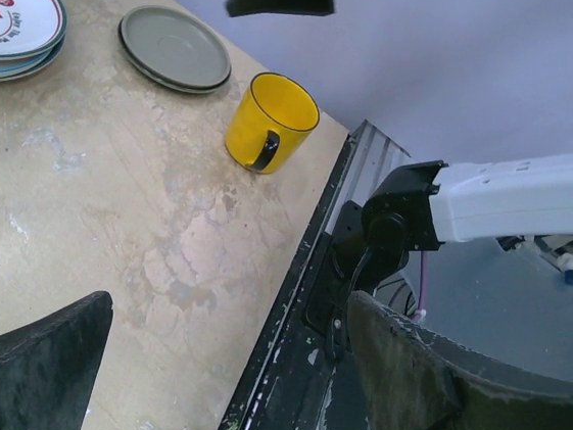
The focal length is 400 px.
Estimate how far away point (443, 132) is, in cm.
62.1
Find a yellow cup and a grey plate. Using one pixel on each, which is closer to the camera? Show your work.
Yellow cup: at (253, 131), depth ≈ 43.8 cm
Grey plate: at (179, 51), depth ≈ 51.7 cm
Comparison: 43.8 < 51.7
Closer to the camera: yellow cup
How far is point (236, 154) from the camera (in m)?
0.47
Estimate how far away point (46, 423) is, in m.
0.10
